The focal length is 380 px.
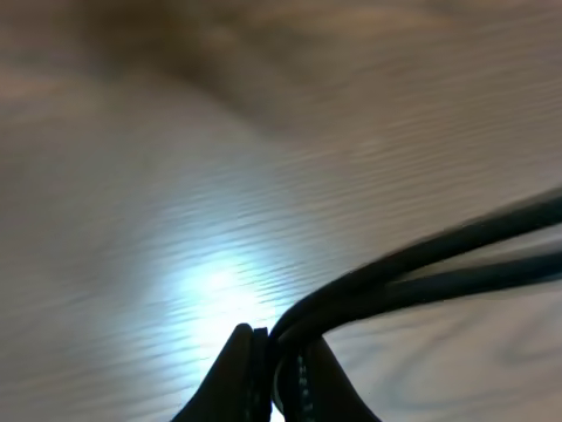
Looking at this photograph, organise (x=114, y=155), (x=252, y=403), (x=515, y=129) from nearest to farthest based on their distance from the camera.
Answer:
(x=252, y=403) → (x=114, y=155) → (x=515, y=129)

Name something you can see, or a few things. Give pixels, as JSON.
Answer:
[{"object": "black cable", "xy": [556, 210]}]

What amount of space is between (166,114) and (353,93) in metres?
0.09

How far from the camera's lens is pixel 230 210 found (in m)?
0.19

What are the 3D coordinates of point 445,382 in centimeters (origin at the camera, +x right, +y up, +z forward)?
(11.4, -11.9, 26.3)

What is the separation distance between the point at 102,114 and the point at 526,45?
223mm

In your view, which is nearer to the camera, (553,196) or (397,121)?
(397,121)

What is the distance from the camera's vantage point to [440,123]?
0.21 m

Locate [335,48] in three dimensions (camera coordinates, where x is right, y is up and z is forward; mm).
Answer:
(26, 78, 183)

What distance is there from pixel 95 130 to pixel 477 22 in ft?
0.65

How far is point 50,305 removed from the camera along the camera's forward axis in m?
0.18

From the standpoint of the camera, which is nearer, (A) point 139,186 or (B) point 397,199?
(A) point 139,186

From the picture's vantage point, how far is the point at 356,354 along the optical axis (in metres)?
0.24

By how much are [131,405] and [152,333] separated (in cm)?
4.6

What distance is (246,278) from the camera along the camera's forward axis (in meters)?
0.20

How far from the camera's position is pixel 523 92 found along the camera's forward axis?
0.22 meters

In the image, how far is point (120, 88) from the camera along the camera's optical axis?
0.541ft

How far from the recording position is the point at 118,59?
0.16 meters
